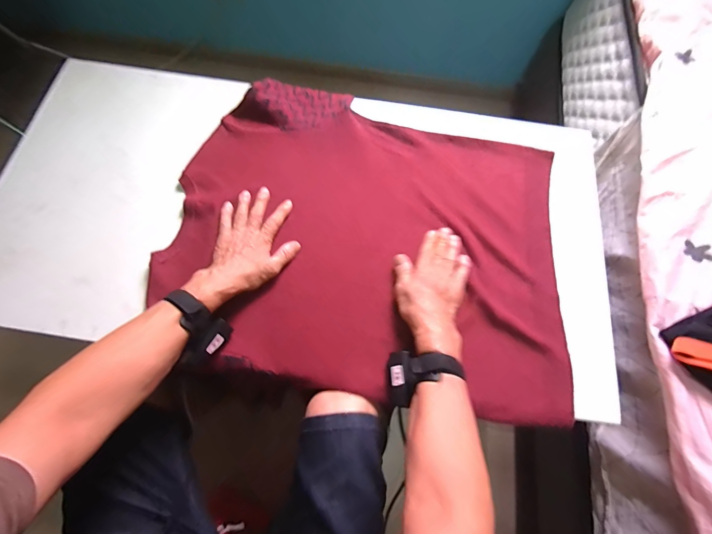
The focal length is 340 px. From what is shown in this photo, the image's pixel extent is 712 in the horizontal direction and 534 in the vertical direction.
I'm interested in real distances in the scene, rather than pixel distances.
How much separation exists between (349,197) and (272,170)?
13.5cm

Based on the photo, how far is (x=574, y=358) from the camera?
49.7 cm

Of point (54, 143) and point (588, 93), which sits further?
point (588, 93)

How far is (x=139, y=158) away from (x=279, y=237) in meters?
0.291

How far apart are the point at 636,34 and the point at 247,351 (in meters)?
0.848

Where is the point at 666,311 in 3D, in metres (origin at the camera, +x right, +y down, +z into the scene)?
(0.413, 0.059, 0.462)

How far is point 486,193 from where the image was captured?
56.4cm

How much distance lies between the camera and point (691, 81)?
550mm

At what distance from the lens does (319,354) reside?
49.1 centimetres

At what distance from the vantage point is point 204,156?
1.860 ft

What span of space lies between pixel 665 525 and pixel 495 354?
28.4cm

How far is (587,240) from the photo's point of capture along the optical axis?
55.6 centimetres

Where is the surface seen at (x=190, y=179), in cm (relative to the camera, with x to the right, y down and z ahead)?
(-27.0, -14.2, 54.9)

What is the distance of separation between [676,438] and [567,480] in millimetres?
326

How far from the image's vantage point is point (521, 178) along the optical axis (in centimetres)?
57.5

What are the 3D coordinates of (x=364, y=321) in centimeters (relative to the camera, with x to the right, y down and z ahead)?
(1.2, 8.0, 50.3)

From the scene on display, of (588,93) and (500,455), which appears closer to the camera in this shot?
(588,93)

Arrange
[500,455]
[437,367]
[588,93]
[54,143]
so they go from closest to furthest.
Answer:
[437,367] < [54,143] < [588,93] < [500,455]

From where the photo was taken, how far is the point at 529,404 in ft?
1.545

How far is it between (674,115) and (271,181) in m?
0.644

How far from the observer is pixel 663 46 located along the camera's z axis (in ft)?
1.867

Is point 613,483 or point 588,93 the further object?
point 588,93

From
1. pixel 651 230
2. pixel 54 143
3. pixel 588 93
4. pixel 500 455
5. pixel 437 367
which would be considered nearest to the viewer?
pixel 437 367
